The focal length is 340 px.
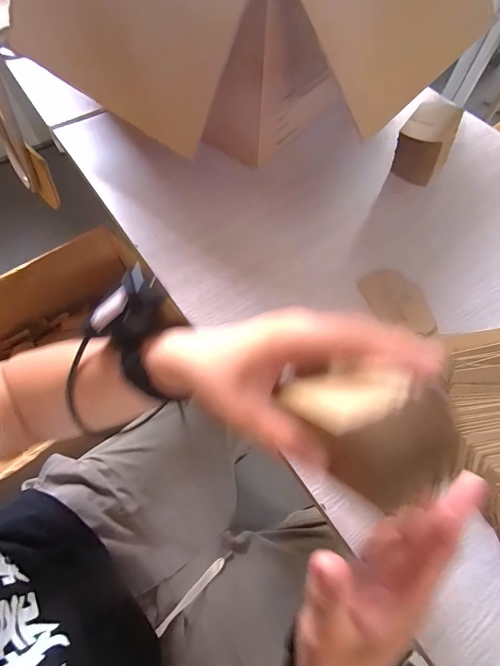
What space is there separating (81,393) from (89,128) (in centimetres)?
46.1

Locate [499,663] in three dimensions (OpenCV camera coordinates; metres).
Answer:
(0.192, 0.255, 0.262)

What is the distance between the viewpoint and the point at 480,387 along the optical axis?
33.4cm

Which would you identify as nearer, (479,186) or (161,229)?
(161,229)

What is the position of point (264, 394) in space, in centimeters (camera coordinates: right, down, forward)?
(0.9, 3.7, 20.7)

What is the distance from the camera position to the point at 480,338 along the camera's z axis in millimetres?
367

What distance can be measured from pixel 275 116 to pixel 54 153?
5.293ft

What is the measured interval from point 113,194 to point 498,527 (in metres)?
0.575

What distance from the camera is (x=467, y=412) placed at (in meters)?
0.324

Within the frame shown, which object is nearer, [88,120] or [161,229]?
[161,229]

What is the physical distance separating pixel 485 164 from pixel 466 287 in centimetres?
25.0

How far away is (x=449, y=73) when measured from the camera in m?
1.476

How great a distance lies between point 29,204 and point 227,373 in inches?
75.29

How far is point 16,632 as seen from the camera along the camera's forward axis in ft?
0.875

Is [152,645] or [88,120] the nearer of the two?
[152,645]

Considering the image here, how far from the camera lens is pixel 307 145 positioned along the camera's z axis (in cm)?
53.1

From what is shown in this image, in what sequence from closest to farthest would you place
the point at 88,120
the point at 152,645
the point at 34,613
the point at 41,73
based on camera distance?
the point at 34,613 < the point at 152,645 < the point at 88,120 < the point at 41,73

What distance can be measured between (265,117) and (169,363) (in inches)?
15.18

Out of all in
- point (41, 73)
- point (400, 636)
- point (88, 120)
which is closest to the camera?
point (400, 636)

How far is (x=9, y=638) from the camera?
0.847 ft

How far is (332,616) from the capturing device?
7.07 inches

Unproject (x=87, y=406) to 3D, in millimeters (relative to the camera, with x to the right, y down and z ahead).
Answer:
(-152, 69, 319)

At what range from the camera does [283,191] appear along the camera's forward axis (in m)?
0.483
